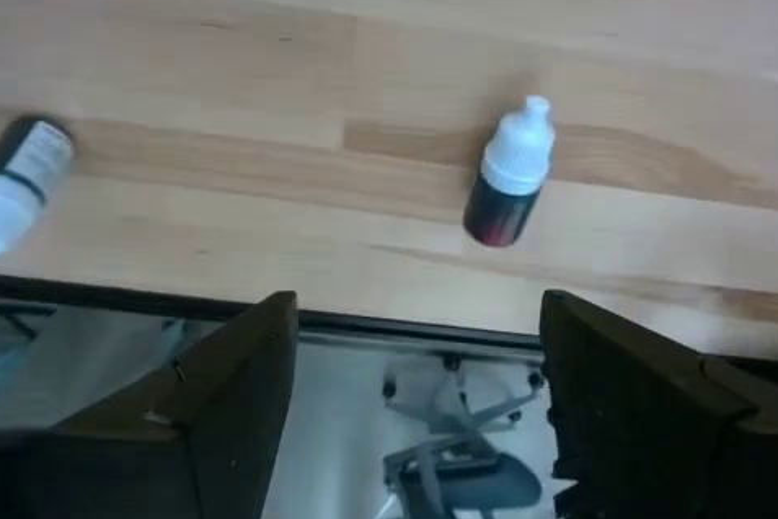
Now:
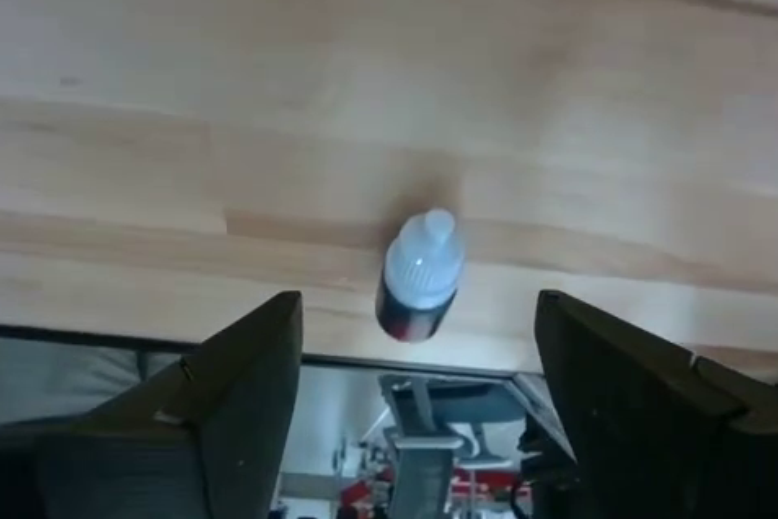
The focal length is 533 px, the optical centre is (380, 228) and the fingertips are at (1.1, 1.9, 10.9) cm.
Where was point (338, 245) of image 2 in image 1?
[434, 161]
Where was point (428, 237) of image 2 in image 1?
[526, 118]
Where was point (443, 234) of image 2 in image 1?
[540, 118]
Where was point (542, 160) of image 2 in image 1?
[611, 51]
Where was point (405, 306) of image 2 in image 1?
[503, 194]
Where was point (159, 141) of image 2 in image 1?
[313, 38]
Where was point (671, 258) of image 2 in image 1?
[715, 167]
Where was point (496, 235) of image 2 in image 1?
[567, 144]
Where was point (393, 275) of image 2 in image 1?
[495, 165]
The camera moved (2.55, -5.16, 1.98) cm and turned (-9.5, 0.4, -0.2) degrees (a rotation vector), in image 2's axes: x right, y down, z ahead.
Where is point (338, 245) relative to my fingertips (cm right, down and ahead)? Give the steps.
Same point in image 1: (434, 161)
Lens distortion: small
With the camera's turn undone = (434, 161) rotated by (9.5, -0.4, 0.2) degrees = (432, 69)
Parallax in y = 69 - 245 = -176 px
Pixels from centre = 69 - 228 = -159 px
Depth = (focal length * move down - pixels from centre * move ahead) / parallax = (533 * (-5.16) - (-159) * 1.98) / (-176) = (-2750.28 - (-314.82)) / (-176) = -2435.46 / (-176) = 13.8 cm
Right of the camera = (x - centre x) * depth / focal length = (338 - 380) * 13.8 / 533 = -1.1 cm
Down from the camera = (y - centre y) * depth / focal length = (245 - 228) * 13.8 / 533 = 0.4 cm
Offset = (right, down, depth) - fingertips = (-1.1, 0.4, 13.8) - (1.1, 1.9, 10.9) = (-2.2, -1.5, 2.9) cm
Would the fingertips close on that exact spot? no
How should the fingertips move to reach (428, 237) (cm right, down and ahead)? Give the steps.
Same point in image 1: (526, 118)
Lens distortion: small
With the camera's turn undone = (526, 118) rotated by (9.5, -0.4, 0.2) degrees = (530, 23)
Parallax in y = 23 - 237 = -214 px
Pixels from centre = 23 - 228 = -205 px
Depth = (focal length * move down - pixels from centre * move ahead) / parallax = (533 * (-5.16) - (-205) * 1.98) / (-214) = (-2750.28 - (-405.9)) / (-214) = -2344.38 / (-214) = 11.0 cm
Right of the camera = (x - centre x) * depth / focal length = (428 - 380) * 11.0 / 533 = 1.0 cm
Down from the camera = (y - centre y) * depth / focal length = (237 - 228) * 11.0 / 533 = 0.2 cm
Offset = (right, down, depth) - fingertips = (1.0, 0.2, 11.0) - (1.1, 1.9, 10.9) = (-0.1, -1.7, 0.1) cm
Would the fingertips close on that exact spot? maybe
